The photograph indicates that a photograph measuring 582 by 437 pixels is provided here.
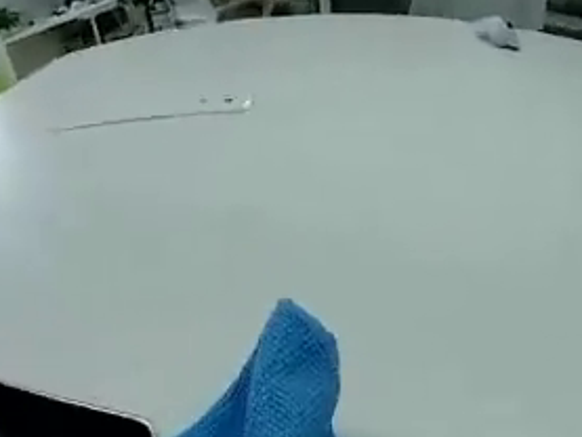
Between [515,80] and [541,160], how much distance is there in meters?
0.258

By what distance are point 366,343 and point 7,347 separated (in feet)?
0.724

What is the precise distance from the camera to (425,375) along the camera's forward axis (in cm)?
19.5

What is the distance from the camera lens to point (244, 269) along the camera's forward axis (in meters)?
0.269

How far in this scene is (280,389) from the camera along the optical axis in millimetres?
107

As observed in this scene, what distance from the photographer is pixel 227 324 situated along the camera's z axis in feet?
0.762

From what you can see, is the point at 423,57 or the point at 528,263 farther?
the point at 423,57

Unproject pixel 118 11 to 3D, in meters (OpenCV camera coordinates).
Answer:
(-1.632, -2.168, 3.868)

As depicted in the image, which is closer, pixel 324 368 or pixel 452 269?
pixel 324 368

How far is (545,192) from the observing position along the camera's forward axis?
318 mm

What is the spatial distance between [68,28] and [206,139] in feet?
13.508

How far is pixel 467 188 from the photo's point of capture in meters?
0.326

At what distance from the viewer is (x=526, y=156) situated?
367 mm

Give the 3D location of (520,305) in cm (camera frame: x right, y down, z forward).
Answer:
(13.2, 4.4, 22.5)

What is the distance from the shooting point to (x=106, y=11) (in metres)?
3.766

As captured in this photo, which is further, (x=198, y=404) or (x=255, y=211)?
(x=255, y=211)

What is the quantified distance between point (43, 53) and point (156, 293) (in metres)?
4.061

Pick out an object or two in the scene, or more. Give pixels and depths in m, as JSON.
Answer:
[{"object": "blue cloth", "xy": [267, 414], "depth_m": 0.102}]
